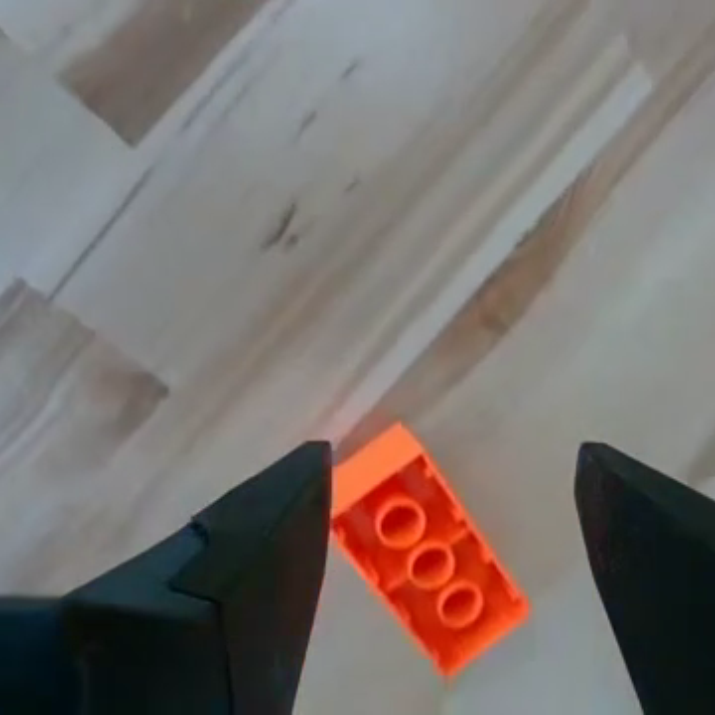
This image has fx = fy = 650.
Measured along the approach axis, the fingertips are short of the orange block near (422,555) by 4.8 cm.
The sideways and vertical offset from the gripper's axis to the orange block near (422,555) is 0.6 cm to the left and 5.2 cm down.
